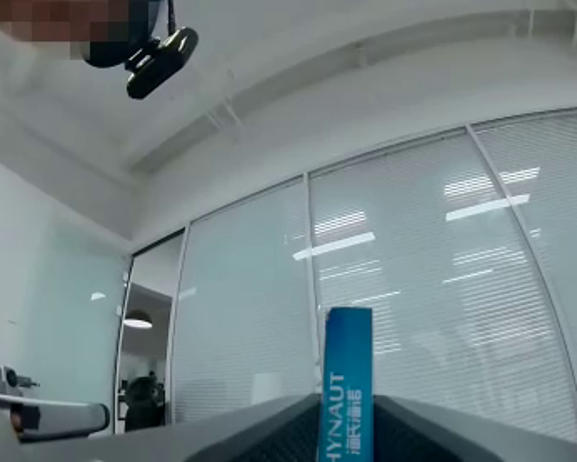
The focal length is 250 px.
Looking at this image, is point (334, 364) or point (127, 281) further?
point (127, 281)

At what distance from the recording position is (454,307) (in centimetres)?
88.6

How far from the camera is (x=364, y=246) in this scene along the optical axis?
4.157ft

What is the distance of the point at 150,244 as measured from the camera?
7.885 feet

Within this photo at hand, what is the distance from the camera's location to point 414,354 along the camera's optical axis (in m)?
0.883

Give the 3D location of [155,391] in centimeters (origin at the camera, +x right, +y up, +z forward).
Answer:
(-81.7, -88.0, 124.8)

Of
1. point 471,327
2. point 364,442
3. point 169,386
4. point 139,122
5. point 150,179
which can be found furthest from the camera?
point 150,179

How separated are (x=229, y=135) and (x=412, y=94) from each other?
68.79 inches

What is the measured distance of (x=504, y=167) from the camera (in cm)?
105.1

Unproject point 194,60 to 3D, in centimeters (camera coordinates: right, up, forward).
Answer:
(-92.5, 158.8, 220.0)

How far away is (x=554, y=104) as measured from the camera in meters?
1.034

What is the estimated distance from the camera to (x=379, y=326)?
1.024 metres

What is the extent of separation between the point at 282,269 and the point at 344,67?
6.685ft

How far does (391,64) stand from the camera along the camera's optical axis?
1.976 m

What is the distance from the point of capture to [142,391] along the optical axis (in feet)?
3.865

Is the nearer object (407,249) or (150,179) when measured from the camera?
(407,249)

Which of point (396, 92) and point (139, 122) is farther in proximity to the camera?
point (139, 122)

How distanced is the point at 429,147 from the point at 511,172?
1.664 feet

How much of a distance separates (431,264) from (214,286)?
52.59 inches

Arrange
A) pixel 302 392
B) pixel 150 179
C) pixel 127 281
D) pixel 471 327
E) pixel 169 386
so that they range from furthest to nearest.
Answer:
pixel 150 179 > pixel 127 281 > pixel 169 386 > pixel 302 392 > pixel 471 327

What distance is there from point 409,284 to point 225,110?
2.291 meters

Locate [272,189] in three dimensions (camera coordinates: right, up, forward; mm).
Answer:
(-115, 296, 1824)

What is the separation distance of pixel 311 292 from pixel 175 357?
1.078 meters
